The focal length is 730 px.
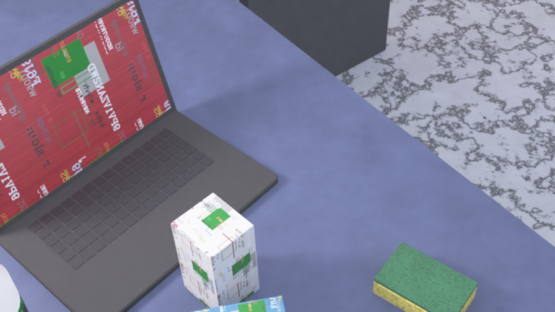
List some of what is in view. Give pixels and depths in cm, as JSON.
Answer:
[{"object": "box", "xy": [217, 253], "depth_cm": 83.8}, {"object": "sponge", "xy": [422, 283], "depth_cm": 92.0}, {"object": "laptop", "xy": [105, 163], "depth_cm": 111.5}]

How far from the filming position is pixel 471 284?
36.11 inches

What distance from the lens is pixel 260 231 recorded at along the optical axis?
1.028 m

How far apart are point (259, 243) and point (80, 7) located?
685mm

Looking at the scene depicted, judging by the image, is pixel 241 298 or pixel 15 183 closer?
pixel 241 298

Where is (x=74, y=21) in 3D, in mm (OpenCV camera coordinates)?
(-388, -257, 1393)

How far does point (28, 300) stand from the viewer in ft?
3.155

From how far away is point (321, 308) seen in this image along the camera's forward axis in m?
0.938

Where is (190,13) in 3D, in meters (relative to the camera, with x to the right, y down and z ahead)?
(-0.167, -0.273, 1.399)

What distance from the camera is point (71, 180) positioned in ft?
3.565

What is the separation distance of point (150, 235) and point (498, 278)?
1.555 feet

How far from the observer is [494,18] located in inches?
104.08

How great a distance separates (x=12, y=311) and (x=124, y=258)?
23.8cm

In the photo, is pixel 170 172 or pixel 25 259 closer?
pixel 25 259

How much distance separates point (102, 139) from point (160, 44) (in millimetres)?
296

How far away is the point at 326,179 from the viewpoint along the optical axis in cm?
109.2

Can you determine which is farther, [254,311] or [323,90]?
[323,90]

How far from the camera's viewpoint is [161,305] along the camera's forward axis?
3.115 feet
